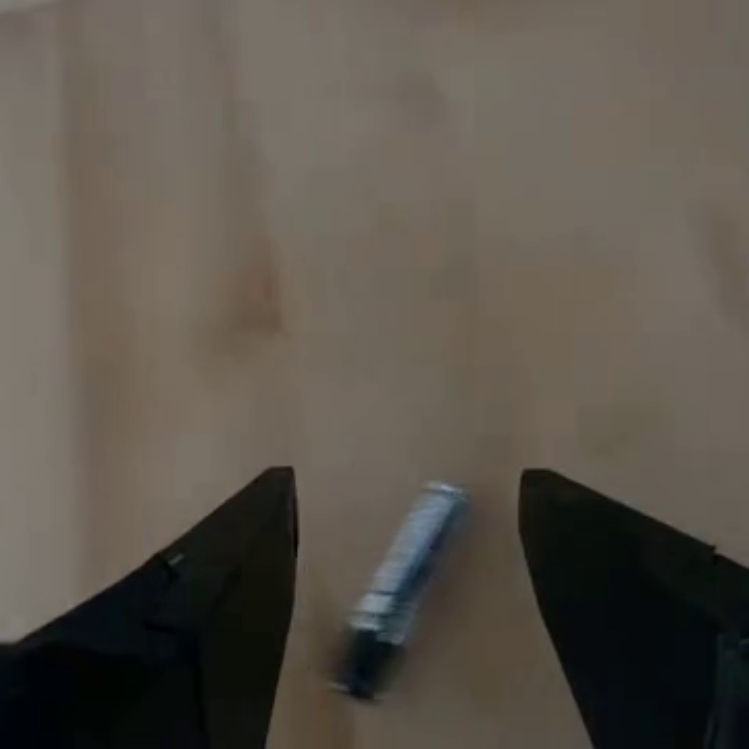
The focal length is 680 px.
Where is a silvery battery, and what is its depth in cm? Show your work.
Position in the image: (390, 604)
Edge pixels: (350, 694), (443, 482)
Size in the image = sqrt((443 - 350)^2 + (694 - 482)^2) = 232 px
Physical size: about 4.3 cm
Distance = focal length * physical size / size in the image = 680 * 4.3 / 232 = 12.6 cm
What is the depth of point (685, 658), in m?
0.064
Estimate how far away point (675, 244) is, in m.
0.139
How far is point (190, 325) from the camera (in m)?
0.151
